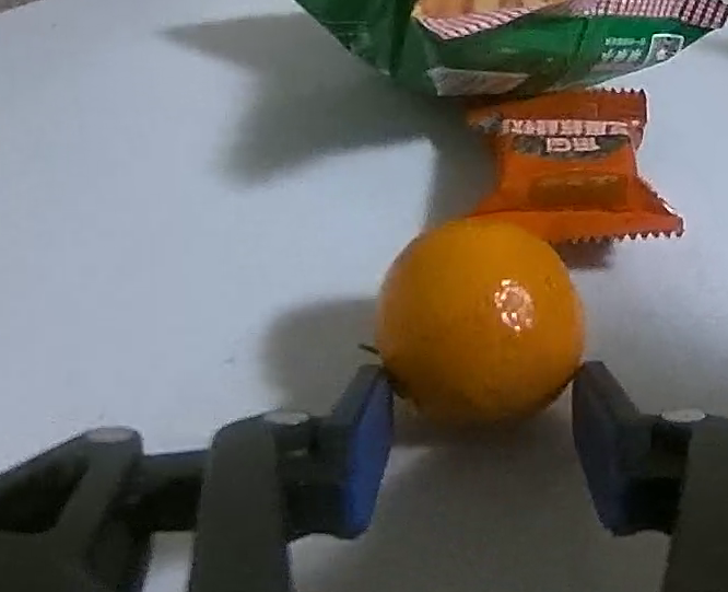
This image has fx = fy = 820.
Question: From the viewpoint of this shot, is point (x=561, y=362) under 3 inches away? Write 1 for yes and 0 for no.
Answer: 0

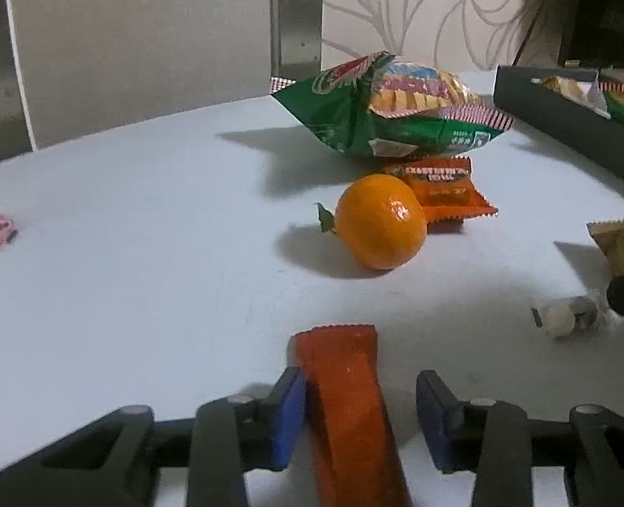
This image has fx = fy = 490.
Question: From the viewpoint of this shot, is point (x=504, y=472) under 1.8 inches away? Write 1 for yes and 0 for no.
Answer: 0

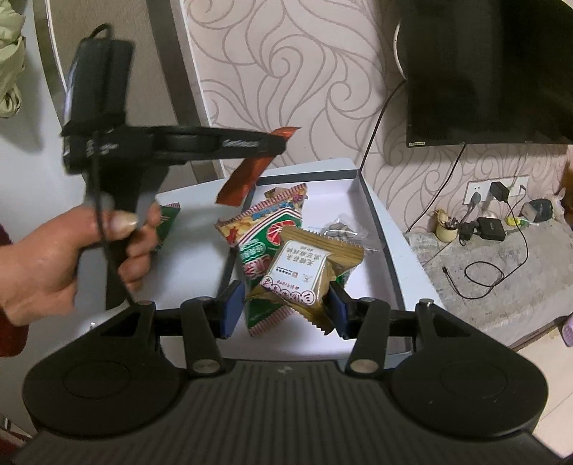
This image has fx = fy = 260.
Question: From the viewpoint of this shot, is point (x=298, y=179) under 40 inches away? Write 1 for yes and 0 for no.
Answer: 1

